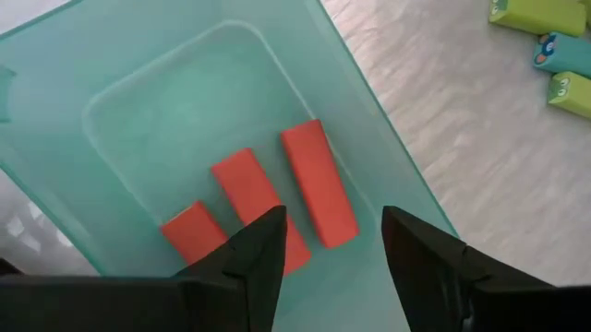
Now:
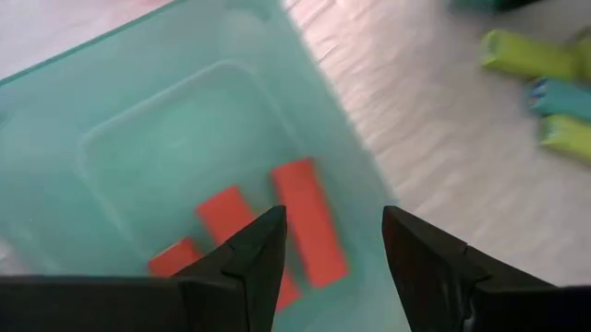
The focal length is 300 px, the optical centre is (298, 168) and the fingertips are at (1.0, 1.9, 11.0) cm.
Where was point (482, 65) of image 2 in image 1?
[491, 21]
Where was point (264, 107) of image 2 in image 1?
[272, 69]
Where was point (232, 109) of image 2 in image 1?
[239, 71]
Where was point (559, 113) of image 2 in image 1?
[568, 72]
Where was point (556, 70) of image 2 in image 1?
[565, 26]
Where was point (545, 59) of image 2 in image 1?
[555, 14]
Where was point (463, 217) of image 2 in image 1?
[472, 177]
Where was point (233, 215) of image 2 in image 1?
[246, 176]
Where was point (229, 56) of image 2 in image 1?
[235, 16]
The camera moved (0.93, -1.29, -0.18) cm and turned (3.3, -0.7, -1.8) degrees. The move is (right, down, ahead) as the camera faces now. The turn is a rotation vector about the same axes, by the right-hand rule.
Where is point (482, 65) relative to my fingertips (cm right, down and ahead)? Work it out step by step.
Match in image 1: (491, 21)
Lens distortion: small
Corrected for the turn = (491, 21) rotated by (-3.3, 0.7, 1.8) degrees = (495, 47)
Disparity in y = 47 - 65 = -18 px
Pixels from centre = 47 - 168 = -121 px
Depth = (focal length · move down - pixels from centre · move ahead) / disparity = (300 · (-1.29) - (-121) · (-0.18)) / (-18) = (-387 - 21.78) / (-18) = -408.78 / (-18) = 22.7 cm
Right of the camera ≈ 14.1 cm
Down from the camera ≈ -8.0 cm
Offset = (right, down, depth) - fingertips = (14.1, -8.0, 22.7) - (1.0, 1.9, 11.0) = (13.1, -9.9, 11.7) cm
Is that point where the fingertips would close? no
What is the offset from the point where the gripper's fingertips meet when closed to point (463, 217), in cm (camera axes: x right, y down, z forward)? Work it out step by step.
Match in image 1: (472, 177)
Lens distortion: small
Corrected for the turn = (472, 177) rotated by (-3.3, 0.7, 1.8) degrees = (477, 200)
Disparity in y = 200 - 217 = -17 px
Pixels from centre = 200 - 168 = 32 px
Depth = (focal length · move down - pixels from centre · move ahead) / disparity = (300 · (-1.29) - 32 · (-0.18)) / (-17) = (-387 - (-5.76)) / (-17) = -381.24 / (-17) = 22.4 cm
Right of the camera = (x - centre x) · depth / focal length = (463 - 298) · 22.4 / 300 = 12.3 cm
Down from the camera = (y - centre y) · depth / focal length = (217 - 168) · 22.4 / 300 = 3.7 cm
Offset = (right, down, depth) - fingertips = (12.3, 3.7, 22.4) - (1.0, 1.9, 11.0) = (11.3, 1.8, 11.4) cm
Is that point where the fingertips would close? no
